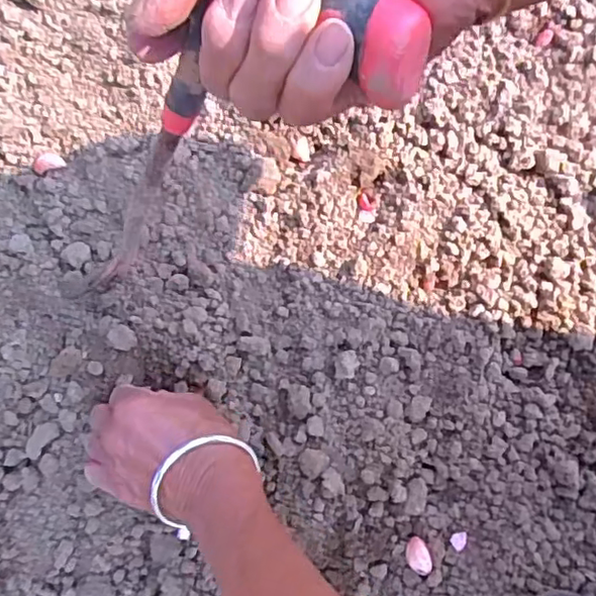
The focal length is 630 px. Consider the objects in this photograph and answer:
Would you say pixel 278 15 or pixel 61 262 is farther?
pixel 61 262

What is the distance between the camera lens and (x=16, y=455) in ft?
1.473

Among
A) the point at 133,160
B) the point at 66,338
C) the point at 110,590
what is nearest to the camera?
the point at 110,590

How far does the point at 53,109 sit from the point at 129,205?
0.119 metres

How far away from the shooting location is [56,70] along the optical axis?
0.553m

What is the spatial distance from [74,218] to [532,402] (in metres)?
0.381

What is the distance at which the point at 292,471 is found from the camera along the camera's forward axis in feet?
1.462

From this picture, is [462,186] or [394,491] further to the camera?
[462,186]

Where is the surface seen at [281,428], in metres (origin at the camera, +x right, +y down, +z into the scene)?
(-0.012, 0.095, 0.454)

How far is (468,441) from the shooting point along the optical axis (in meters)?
0.453

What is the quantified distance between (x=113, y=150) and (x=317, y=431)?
288mm

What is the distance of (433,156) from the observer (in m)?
0.517

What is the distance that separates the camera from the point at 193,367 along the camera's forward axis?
469 mm

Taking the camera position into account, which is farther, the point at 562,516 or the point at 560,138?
the point at 560,138

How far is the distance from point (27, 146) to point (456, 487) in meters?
0.438

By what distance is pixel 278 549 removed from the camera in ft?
0.991

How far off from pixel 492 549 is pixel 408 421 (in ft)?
0.334

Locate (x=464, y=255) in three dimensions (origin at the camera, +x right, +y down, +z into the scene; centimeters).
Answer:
(13.0, -3.4, 48.9)

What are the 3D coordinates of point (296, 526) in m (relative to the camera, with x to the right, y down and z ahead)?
(-0.001, 0.159, 0.433)

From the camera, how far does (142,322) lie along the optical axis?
1.532 feet

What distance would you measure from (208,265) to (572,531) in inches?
12.90

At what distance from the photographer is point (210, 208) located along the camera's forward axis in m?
0.506

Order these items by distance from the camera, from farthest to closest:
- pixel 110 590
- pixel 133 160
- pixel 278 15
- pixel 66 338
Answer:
1. pixel 133 160
2. pixel 66 338
3. pixel 110 590
4. pixel 278 15
